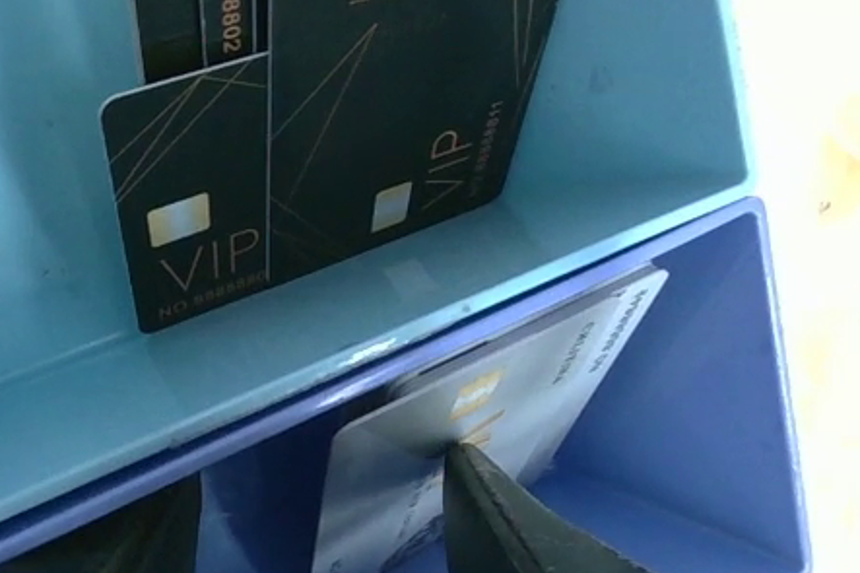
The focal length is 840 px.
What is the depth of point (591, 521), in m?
0.18
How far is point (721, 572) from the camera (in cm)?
15.8
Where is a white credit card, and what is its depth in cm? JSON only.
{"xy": [501, 397], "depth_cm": 13.8}
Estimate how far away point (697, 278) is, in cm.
15.0
